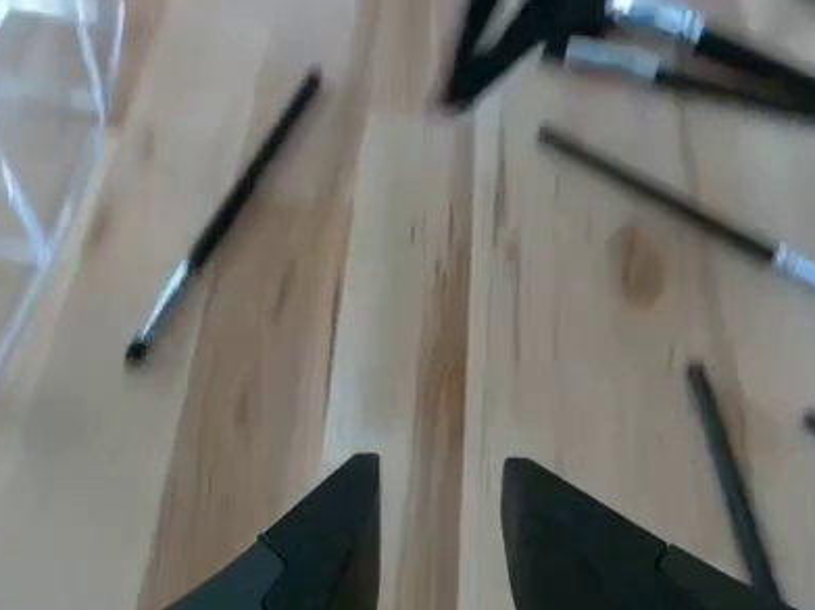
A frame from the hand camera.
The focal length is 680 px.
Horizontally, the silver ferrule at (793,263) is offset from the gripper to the right.
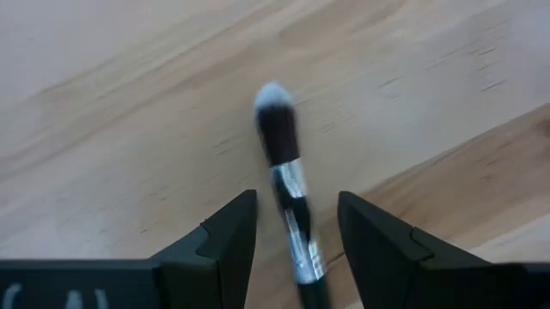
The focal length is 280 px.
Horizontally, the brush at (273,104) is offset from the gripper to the left.
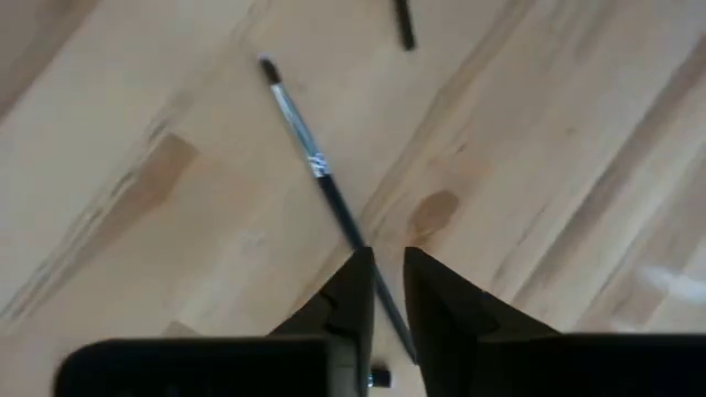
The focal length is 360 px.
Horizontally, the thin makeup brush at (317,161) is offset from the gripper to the left.
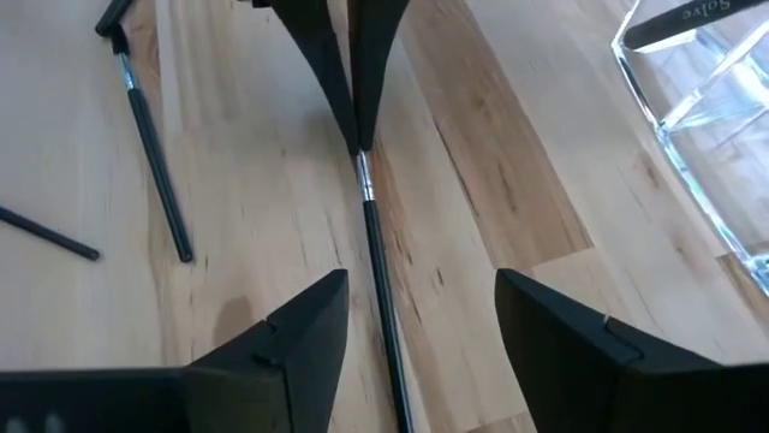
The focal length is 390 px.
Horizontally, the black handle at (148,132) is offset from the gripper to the left.
